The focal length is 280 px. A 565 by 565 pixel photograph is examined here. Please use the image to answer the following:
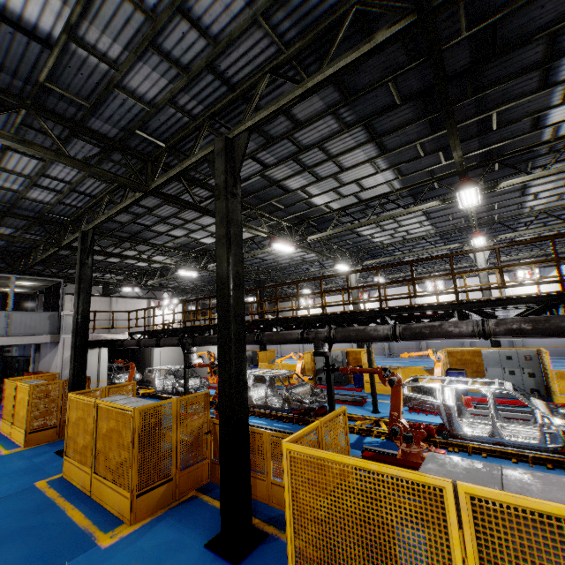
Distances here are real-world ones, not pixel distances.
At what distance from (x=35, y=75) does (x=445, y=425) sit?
13.2 metres

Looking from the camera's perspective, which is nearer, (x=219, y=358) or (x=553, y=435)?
(x=219, y=358)

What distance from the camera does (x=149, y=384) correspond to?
22.8m

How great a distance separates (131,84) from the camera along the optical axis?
6148mm

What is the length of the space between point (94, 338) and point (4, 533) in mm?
12035

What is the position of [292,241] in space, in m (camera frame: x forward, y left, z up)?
(14.41, -0.52, 2.09)

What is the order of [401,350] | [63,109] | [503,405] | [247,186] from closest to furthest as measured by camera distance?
[63,109] < [247,186] < [503,405] < [401,350]

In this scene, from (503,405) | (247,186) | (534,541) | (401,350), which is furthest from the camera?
(401,350)

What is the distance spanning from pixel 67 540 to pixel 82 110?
9.19m

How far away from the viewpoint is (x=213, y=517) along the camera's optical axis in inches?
230

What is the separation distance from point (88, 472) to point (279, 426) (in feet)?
20.7

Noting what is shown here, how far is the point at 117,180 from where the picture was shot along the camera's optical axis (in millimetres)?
7711

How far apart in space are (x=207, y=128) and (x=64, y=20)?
9.86 ft

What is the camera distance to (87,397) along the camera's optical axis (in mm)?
7551

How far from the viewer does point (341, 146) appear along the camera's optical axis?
8648mm

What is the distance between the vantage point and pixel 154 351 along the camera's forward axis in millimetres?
22734

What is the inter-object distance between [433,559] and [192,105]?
8842 millimetres

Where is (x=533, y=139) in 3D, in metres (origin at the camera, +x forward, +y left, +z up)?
(8.84, -7.86, 4.49)

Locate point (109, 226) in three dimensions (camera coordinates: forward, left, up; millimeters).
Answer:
(13719, 8424, 2722)

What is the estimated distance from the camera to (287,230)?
14.2 metres

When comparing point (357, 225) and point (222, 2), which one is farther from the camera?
point (357, 225)

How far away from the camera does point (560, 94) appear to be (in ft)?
23.4

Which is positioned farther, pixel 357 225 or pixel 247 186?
pixel 357 225
